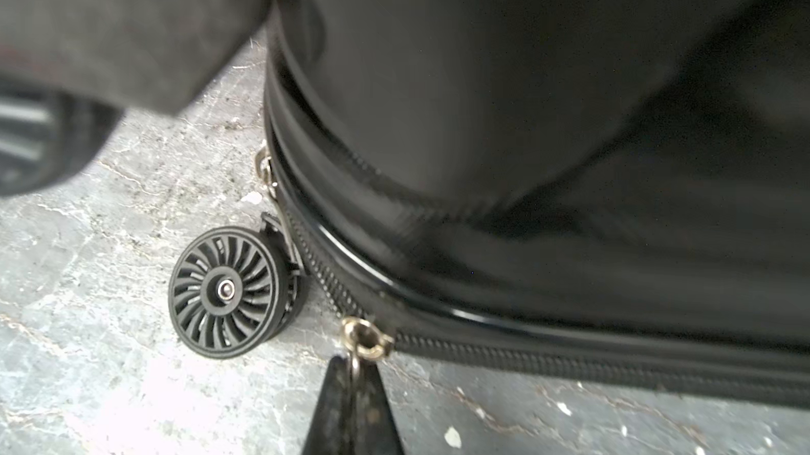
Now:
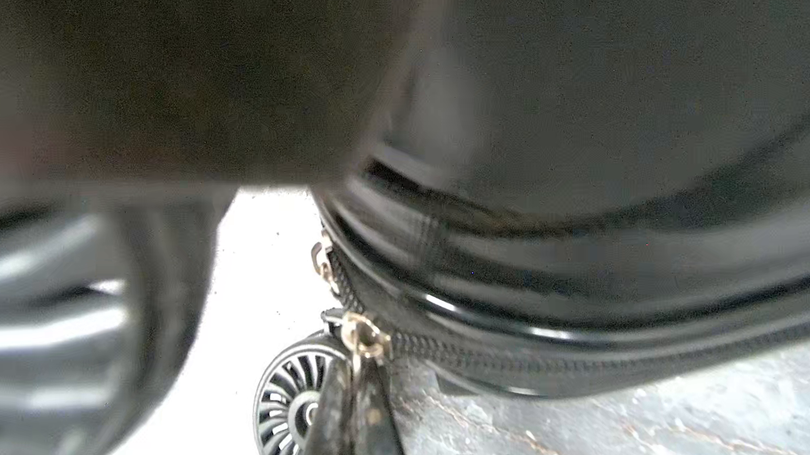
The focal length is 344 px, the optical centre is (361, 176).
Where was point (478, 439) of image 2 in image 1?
[415, 393]
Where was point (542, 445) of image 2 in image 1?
[469, 399]
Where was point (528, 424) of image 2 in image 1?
[459, 381]
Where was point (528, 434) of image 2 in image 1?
[459, 389]
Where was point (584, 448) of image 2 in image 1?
[503, 402]
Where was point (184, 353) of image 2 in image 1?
moved
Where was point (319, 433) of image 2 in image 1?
moved
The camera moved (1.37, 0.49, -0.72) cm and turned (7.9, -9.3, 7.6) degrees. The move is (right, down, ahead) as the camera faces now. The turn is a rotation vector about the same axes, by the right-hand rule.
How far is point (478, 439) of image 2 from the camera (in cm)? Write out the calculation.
In image 1: (415, 393)
Lens distortion: small, but non-square pixels can throw off triangulation
Estimated depth ≈ 15.3 cm
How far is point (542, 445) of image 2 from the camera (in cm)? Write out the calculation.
In image 1: (469, 399)
Lens distortion: small, but non-square pixels can throw off triangulation
Estimated depth ≈ 14.8 cm
